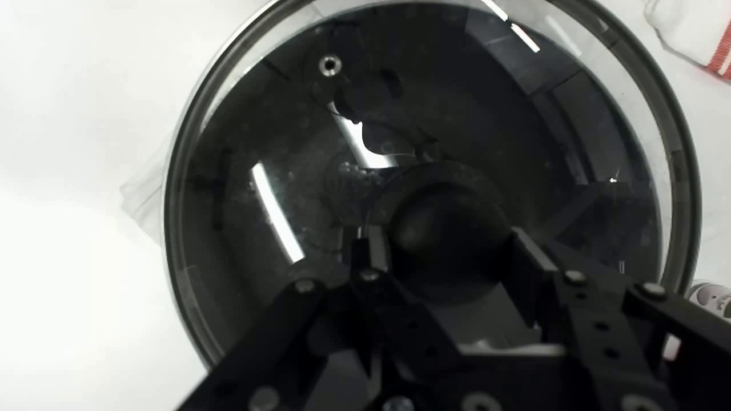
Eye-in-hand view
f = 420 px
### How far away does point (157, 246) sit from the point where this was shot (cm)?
31.7 cm

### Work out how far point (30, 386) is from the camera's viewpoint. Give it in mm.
318 mm

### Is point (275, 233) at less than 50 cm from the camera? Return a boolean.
true

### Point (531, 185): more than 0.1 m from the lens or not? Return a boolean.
true

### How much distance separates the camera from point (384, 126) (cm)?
20.1 cm

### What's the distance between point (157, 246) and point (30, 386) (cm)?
14.4 cm

